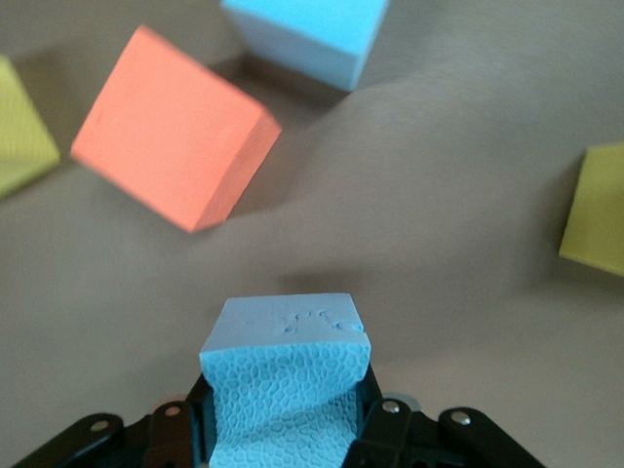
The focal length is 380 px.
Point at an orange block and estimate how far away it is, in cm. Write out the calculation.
Location: (170, 132)
Edge pixels: (134, 196), (213, 74)
Size in the image = sqrt((213 - 134)^2 + (196 - 74)^2) = 145 px
Actual size ≈ 6.0 cm
Depth = focal length * actual size / size in the image = 380 * 6.0 / 145 = 15.7 cm
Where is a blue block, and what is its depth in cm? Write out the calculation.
Location: (285, 360)
Edge pixels: (207, 380), (360, 380)
Size in the image = 360 - 207 = 153 px
Actual size ≈ 5.3 cm
Depth = focal length * actual size / size in the image = 380 * 5.3 / 153 = 13.2 cm
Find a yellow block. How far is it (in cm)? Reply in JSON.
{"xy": [592, 243], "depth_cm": 18.8}
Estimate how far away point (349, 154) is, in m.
0.211
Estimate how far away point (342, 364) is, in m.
0.125
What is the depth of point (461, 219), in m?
0.213
